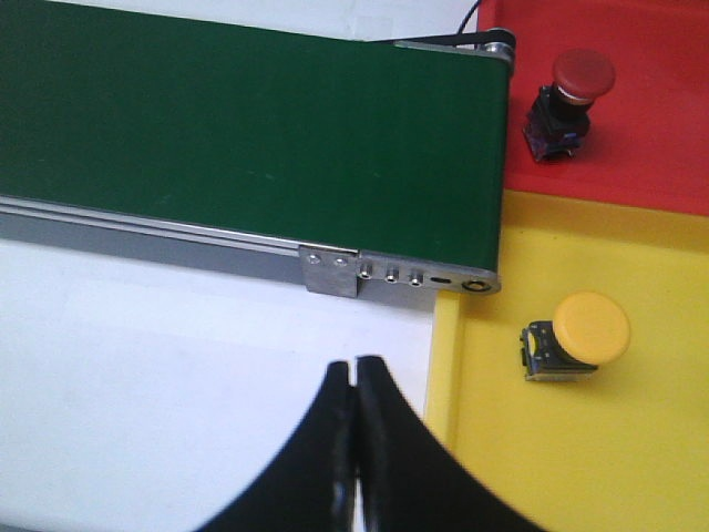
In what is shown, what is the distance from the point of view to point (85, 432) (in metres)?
0.330

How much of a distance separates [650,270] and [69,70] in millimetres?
403

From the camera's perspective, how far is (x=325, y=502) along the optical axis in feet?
0.218

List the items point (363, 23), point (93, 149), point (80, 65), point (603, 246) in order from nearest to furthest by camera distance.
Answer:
point (93, 149), point (80, 65), point (603, 246), point (363, 23)

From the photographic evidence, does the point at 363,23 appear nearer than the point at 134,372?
No

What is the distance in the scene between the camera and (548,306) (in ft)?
1.187

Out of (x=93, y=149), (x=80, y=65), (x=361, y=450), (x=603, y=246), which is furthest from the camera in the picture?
(x=603, y=246)

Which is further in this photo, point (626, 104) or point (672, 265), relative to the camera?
point (626, 104)

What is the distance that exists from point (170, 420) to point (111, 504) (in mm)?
53

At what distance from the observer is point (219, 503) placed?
0.313 meters

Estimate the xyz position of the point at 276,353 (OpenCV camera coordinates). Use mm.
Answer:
(-48, 64, 350)

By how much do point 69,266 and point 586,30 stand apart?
44.1 centimetres

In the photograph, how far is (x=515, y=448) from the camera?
1.069 ft

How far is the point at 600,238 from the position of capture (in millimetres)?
379

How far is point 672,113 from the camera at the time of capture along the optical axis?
1.388ft

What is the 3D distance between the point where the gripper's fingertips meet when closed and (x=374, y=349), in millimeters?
237

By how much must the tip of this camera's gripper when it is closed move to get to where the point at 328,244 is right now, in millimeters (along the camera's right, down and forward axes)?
(-16, -37, 187)

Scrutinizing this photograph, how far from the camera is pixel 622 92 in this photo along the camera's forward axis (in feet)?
1.417

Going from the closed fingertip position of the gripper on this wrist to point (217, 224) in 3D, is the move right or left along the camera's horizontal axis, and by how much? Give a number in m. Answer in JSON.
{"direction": "left", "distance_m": 0.078}

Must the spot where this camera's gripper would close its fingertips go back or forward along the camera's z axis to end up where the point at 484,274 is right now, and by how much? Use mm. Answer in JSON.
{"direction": "forward", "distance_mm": 181}

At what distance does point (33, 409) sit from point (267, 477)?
326 mm

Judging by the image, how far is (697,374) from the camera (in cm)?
34.3

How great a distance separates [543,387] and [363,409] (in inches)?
11.09

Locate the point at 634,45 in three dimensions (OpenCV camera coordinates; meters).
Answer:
(0.232, -0.170, 0.451)

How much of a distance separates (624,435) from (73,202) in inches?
13.74

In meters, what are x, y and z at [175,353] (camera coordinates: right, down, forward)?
(-0.112, 0.064, 0.349)

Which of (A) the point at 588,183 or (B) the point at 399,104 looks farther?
(A) the point at 588,183
